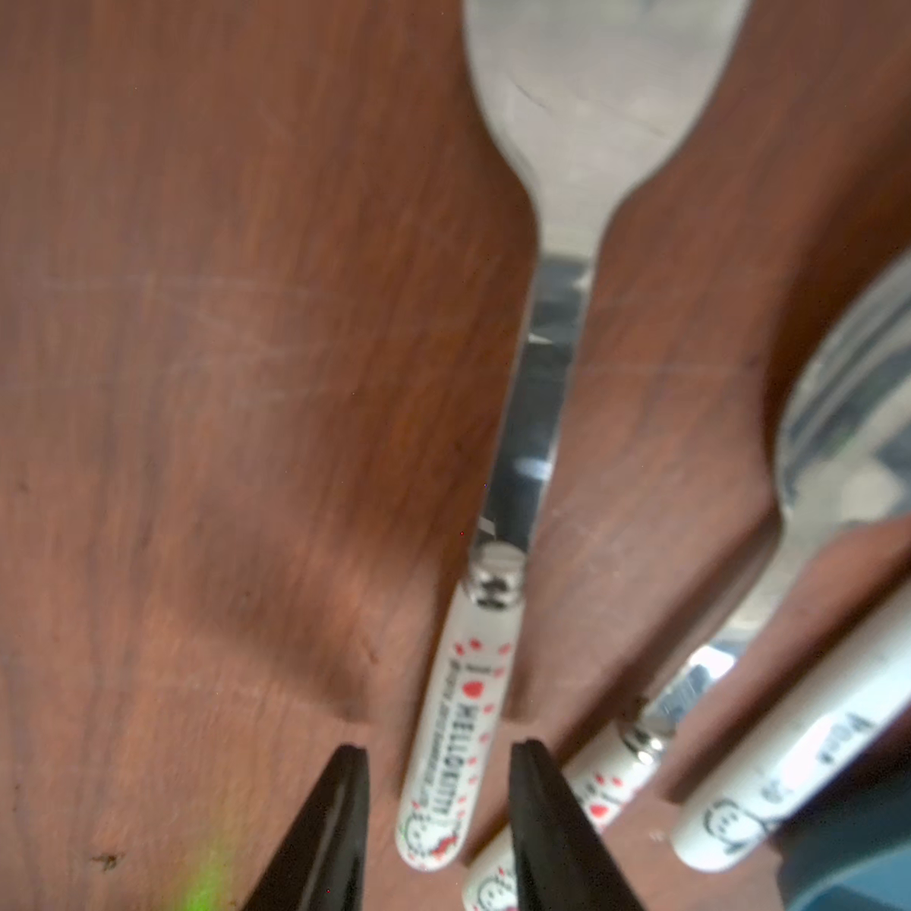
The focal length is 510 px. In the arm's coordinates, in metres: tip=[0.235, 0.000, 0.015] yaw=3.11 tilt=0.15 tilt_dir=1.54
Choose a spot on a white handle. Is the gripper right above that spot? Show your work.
White handle: at (447, 749)
Going straight down, the gripper lands at: (448, 746)
Gap right in the picture ≈ 0.001 m
Gap up in the picture ≈ 0.007 m
Picture right, in the arm's axes = (cos(yaw), sin(yaw)) = (cos(3.11), sin(3.11)) = (-1.000, 0.032)
Picture up, in the arm's axes = (-sin(yaw), cos(yaw)) = (-0.032, -1.000)
Move = gap right × picture right + gap up × picture up = 0.001 × (-1.000, 0.032) + 0.007 × (-0.032, -1.000) = (-0.001, -0.007) m
Target = tip + move = (0.235, 0.000) + (-0.001, -0.007) = (0.234, -0.007) m
Length of the move = √((-0.001)² + (-0.007)²) = 0.007 m
Lined up (within 0.02 m)? 0.007 < 0.02, so yes
